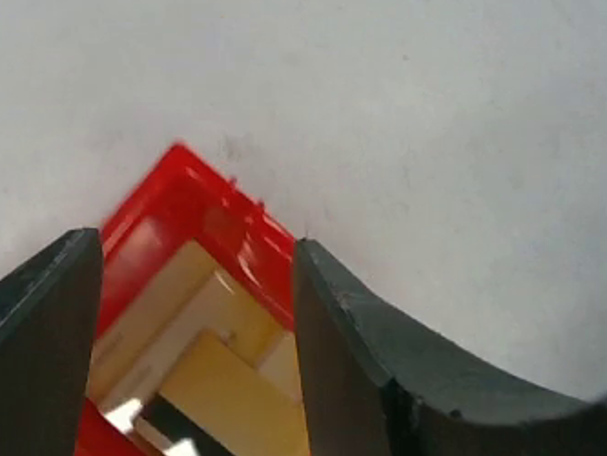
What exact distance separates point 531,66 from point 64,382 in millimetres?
365

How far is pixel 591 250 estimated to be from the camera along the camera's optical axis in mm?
423

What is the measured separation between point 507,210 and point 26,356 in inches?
13.60

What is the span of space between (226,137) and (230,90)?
0.02 m

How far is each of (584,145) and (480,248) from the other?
0.09m

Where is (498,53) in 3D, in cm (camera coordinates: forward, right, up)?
(41.3, 10.9, 9.9)

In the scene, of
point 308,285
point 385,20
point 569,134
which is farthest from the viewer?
point 569,134

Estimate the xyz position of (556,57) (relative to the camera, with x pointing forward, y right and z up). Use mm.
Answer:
(427, 146, 99)

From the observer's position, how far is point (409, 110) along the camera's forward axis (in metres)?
0.39

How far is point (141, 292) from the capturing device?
0.33 metres

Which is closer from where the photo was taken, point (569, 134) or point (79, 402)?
point (79, 402)

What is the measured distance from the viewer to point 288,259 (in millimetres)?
284

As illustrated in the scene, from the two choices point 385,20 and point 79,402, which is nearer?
point 79,402

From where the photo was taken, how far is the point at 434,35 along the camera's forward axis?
1.311 ft

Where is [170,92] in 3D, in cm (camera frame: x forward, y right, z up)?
(34.5, -6.6, 6.7)

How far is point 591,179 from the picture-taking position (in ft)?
1.40

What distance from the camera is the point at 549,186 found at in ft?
1.37

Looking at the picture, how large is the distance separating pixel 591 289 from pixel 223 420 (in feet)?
0.73

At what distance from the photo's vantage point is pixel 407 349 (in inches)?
3.60

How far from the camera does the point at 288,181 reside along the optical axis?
1.192ft

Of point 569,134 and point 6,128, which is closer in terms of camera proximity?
point 6,128

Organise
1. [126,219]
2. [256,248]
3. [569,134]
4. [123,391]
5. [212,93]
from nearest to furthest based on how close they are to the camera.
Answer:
1. [126,219]
2. [256,248]
3. [123,391]
4. [212,93]
5. [569,134]

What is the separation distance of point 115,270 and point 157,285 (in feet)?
0.07
